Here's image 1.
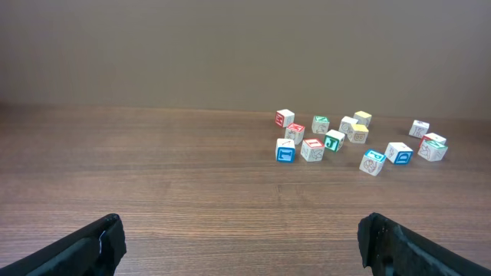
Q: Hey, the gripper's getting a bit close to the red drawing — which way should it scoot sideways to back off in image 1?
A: Left.
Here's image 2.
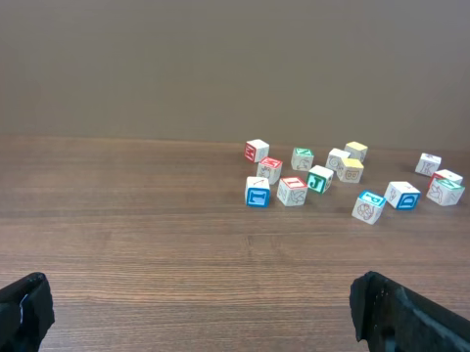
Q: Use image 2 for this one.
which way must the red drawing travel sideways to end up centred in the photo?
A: Left.
